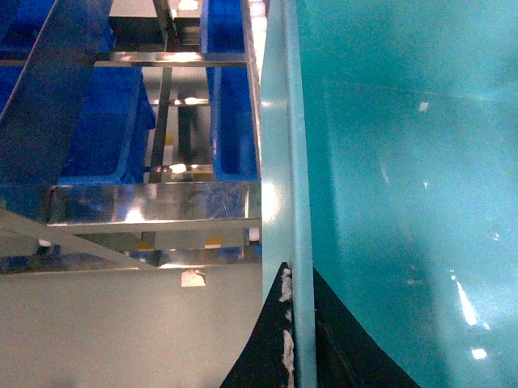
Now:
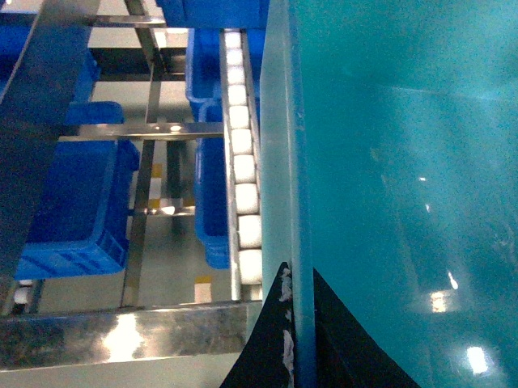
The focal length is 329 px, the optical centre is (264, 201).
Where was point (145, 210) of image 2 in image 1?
[159, 169]
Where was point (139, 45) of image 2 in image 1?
[155, 14]
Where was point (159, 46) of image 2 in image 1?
[173, 16]
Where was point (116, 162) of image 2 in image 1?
[136, 113]
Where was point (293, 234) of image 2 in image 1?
moved
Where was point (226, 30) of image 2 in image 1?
out of view
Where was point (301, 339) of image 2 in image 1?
on the gripper
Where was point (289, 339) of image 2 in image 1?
on the gripper
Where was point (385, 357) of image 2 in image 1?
on the gripper
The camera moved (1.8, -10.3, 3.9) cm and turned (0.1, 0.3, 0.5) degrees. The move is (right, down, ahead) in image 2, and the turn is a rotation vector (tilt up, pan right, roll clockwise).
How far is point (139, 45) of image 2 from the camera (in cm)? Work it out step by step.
Same point in image 1: (155, 14)
Lens distortion: small
With the camera's turn undone = (155, 14) rotated by (-0.1, -0.3, -0.5) degrees = (152, 15)
Parallax in y = 15 − 45 = -30 px
Pixels from centre = 15 − 201 = -186 px
Depth = (focal length × move down − pixels from centre × move ahead) ÷ parallax = (329 × (-10.3) − (-186) × 3.9) ÷ (-30) = (-3388.7 − (-725.4)) ÷ (-30) = -2663.3 ÷ (-30) = 88.8 cm
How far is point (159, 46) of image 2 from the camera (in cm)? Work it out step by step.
Same point in image 1: (173, 16)
Lens distortion: small
With the camera's turn undone = (173, 16) rotated by (-0.1, -0.3, -0.5) degrees = (170, 17)
Parallax in y = 17 − 46 = -29 px
Pixels from centre = 17 − 201 = -184 px
Depth = (focal length × move down − pixels from centre × move ahead) ÷ parallax = (329 × (-10.3) − (-184) × 3.9) ÷ (-29) = (-3388.7 − (-717.6)) ÷ (-29) = -2671.1 ÷ (-29) = 92.1 cm
